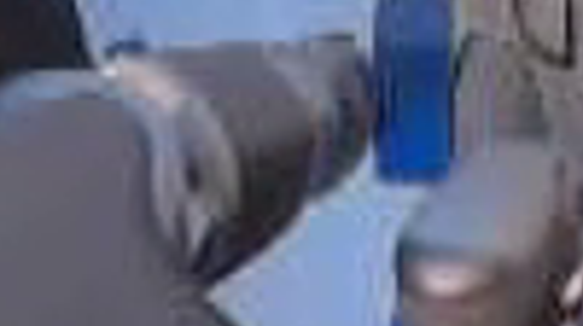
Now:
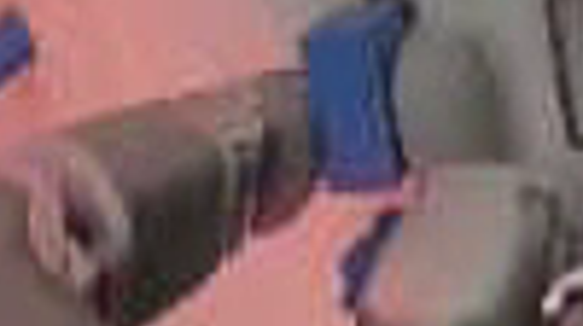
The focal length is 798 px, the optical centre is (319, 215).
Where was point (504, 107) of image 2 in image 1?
out of view
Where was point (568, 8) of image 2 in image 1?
out of view
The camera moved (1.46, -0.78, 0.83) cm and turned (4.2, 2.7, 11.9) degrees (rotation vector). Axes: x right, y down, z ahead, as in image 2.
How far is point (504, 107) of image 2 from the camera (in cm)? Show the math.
In image 1: out of view, so can't triangulate
Estimated depth ≈ 12.8 cm
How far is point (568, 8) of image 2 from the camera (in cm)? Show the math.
In image 1: out of view, so can't triangulate
Estimated depth ≈ 11.1 cm
